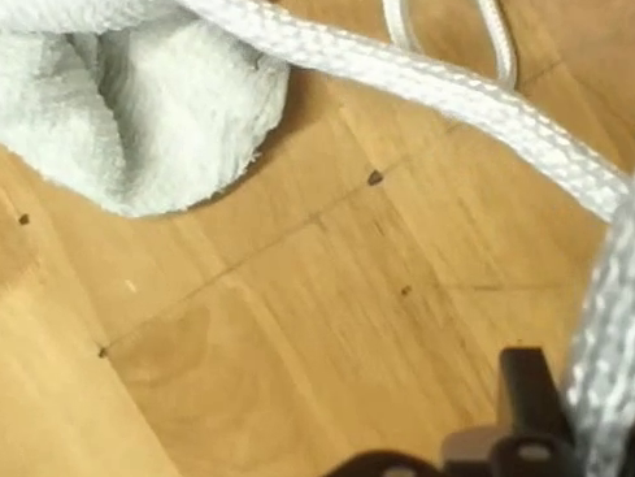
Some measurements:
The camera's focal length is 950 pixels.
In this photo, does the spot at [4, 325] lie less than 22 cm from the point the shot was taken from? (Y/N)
N
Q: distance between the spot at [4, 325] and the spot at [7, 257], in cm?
about 3.3 cm
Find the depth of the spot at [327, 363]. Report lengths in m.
about 0.372 m
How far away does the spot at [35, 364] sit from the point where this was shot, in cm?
about 43.8 cm
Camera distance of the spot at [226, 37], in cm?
about 32.8 cm
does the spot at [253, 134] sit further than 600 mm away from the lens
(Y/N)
N
